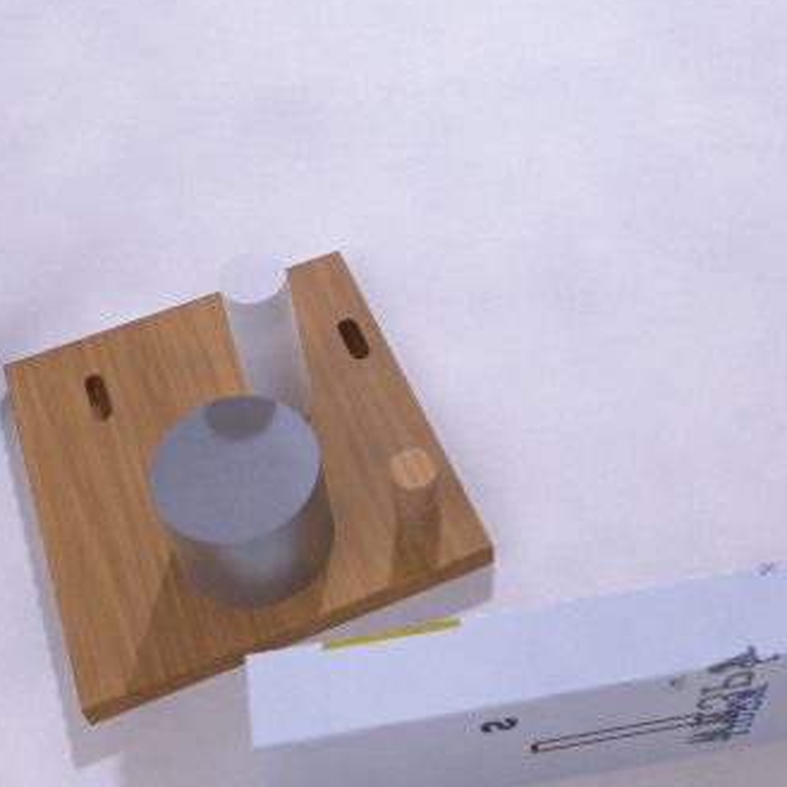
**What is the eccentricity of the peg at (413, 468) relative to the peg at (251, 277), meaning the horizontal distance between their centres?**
Approx. 6cm

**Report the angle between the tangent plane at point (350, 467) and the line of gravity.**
Approx. 90 degrees

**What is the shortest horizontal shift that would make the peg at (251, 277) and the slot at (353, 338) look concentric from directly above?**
Approx. 3cm

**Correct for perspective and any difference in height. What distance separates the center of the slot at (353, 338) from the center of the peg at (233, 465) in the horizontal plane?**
Approx. 8cm

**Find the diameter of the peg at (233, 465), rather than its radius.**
Approx. 5cm

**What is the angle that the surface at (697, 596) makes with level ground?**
Approx. 0 degrees

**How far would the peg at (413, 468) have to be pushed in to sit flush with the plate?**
Approx. 3cm

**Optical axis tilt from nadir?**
Approx. 36 degrees

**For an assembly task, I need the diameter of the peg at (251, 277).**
Approx. 2cm

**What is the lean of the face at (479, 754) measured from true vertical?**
Approx. 0 degrees

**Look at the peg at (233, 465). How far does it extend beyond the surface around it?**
Approx. 4cm

